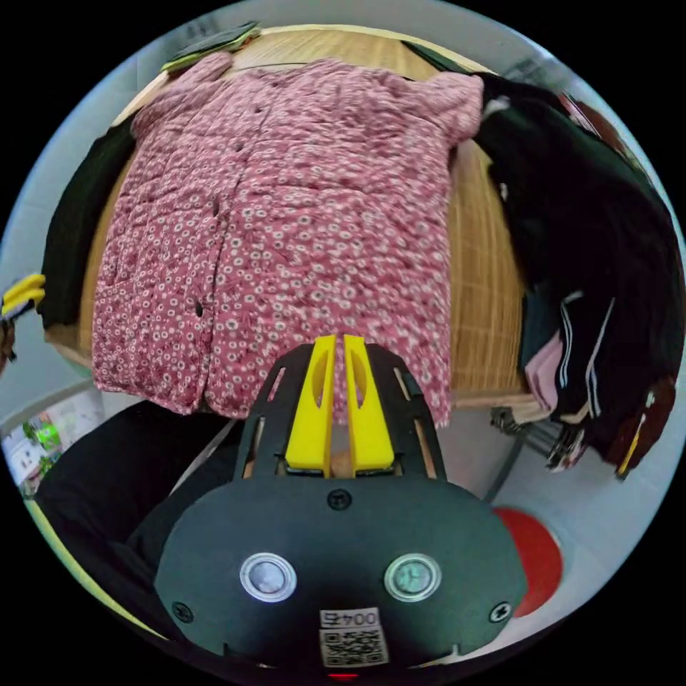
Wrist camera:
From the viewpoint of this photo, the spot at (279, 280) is 19.8 centimeters away.
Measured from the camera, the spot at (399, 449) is 6.3 centimeters away.
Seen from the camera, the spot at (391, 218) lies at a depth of 19.6 centimeters.
